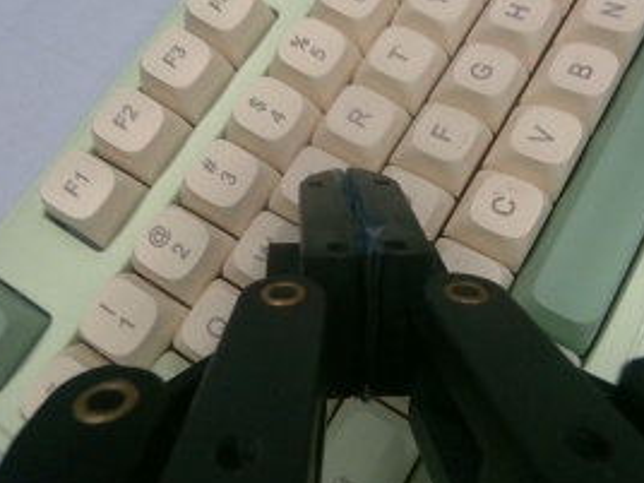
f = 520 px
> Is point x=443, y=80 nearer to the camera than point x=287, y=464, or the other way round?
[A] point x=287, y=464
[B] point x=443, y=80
A
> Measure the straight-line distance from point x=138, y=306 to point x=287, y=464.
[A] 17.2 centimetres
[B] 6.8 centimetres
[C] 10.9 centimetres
B
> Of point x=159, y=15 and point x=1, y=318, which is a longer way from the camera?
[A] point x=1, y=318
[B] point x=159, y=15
B
